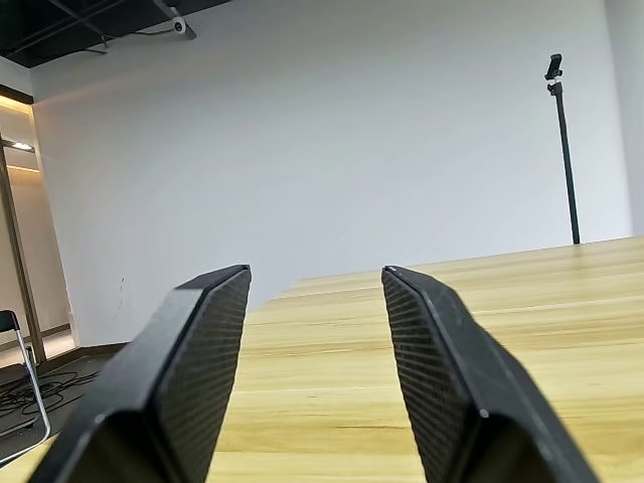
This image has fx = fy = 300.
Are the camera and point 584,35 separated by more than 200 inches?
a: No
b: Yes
a: No
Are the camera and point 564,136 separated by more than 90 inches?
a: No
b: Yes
a: No
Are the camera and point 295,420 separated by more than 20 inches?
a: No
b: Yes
a: No
